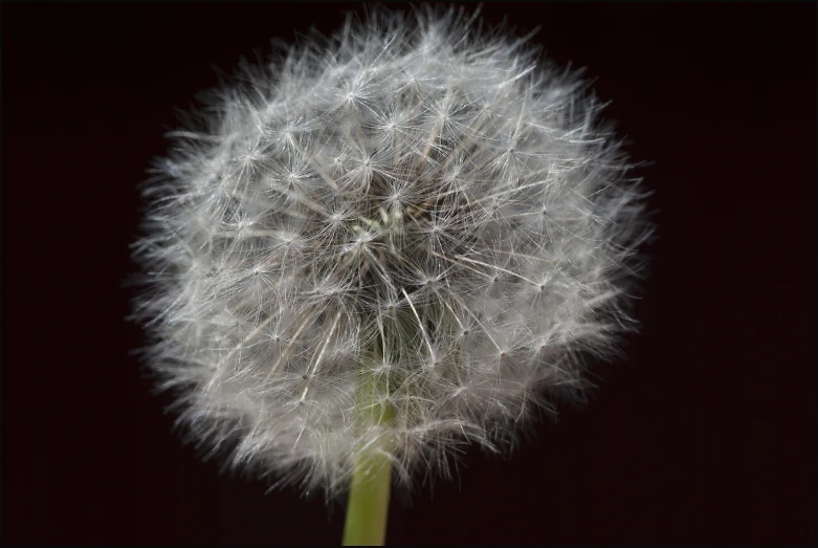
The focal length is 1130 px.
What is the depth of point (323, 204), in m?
0.096
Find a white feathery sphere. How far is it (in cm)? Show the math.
Pixel: (387, 248)
Endpoints: (156, 370), (604, 131)
Span in pixels = sqrt((604 - 156)**2 + (370 - 131)**2) = 508 px
Physical span ~ 4.4 cm
Distance from the camera = focal length * physical span / span in pixels = 1130 * 4.4 / 508 = 9.8 cm
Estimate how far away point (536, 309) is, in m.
0.098
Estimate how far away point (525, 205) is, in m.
0.098
